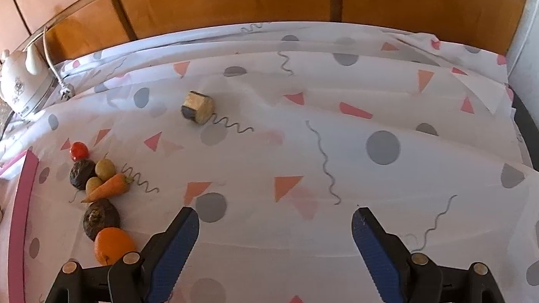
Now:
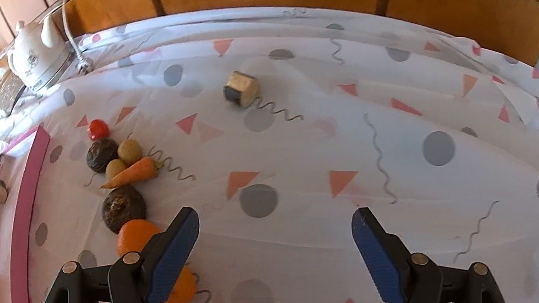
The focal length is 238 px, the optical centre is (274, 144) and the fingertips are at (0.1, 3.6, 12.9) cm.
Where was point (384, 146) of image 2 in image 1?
[328, 150]
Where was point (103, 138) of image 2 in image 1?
[83, 159]
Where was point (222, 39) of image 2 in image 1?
[182, 61]
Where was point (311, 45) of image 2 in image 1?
[260, 60]
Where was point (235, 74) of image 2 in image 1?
[191, 94]
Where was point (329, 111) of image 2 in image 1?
[276, 121]
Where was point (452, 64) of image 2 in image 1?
[407, 62]
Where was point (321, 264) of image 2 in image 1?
[267, 263]
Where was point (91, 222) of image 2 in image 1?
[75, 233]
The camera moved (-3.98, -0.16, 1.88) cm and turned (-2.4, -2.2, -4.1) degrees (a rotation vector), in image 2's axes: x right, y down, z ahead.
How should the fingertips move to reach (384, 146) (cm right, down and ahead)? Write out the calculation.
In image 1: (328, 150)
Lens distortion: too large to triangulate
Estimated depth ≈ 19.9 cm
Right of the camera ≈ 9.9 cm
Down from the camera ≈ 0.2 cm
From the fingertips = (right, down, depth) - fingertips = (9.9, 0.2, 19.9) - (0.1, 3.6, 12.9) = (9.8, -3.4, 7.0) cm
Between the fingers? no
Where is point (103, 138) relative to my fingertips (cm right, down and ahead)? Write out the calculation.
In image 1: (83, 159)
Lens distortion: too large to triangulate
Estimated depth ≈ 21.8 cm
Right of the camera ≈ -19.3 cm
Down from the camera ≈ -0.7 cm
From the fingertips = (right, down, depth) - fingertips = (-19.3, -0.7, 21.8) - (0.1, 3.6, 12.9) = (-19.4, -4.3, 8.9) cm
Between the fingers? no
